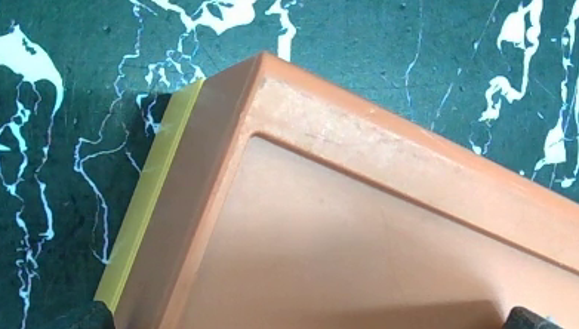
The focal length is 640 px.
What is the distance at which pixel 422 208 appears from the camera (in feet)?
0.441

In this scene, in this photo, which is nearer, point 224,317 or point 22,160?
point 224,317

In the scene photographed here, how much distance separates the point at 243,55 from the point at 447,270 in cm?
15.8

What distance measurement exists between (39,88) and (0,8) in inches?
1.20

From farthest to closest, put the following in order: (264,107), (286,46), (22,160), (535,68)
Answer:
(535,68) > (286,46) > (22,160) > (264,107)

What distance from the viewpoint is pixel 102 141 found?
25.7 centimetres

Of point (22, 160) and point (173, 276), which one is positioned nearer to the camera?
point (173, 276)

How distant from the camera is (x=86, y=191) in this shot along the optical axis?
255 mm

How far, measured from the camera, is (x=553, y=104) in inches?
12.43

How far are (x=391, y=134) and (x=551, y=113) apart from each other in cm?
21.8

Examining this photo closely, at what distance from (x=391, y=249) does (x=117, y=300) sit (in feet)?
0.233

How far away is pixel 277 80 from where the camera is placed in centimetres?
11.8

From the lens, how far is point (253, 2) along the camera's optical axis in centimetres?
27.1

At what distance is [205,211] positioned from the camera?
12.1 cm

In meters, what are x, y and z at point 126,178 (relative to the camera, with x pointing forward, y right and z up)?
(0.260, -0.065, -0.006)

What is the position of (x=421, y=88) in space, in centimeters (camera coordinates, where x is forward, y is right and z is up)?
(29.5, 6.0, 3.4)

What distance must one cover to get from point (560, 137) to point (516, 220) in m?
0.201

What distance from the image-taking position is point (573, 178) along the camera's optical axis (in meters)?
0.322

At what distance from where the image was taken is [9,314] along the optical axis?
0.817 ft

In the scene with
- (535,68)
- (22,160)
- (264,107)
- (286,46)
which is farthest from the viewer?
(535,68)

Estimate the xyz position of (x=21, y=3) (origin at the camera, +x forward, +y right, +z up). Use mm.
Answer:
(246, -98, 58)
